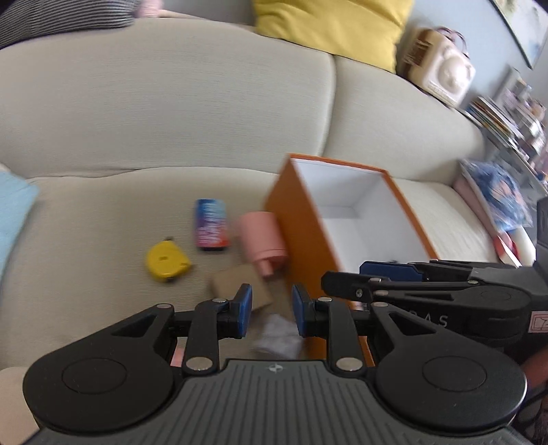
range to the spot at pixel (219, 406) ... 2 in
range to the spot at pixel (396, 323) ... 3 in
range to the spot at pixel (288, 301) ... 14 in
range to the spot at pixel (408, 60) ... 24 in
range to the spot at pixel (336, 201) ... 19 in
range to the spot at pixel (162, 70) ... 14 in
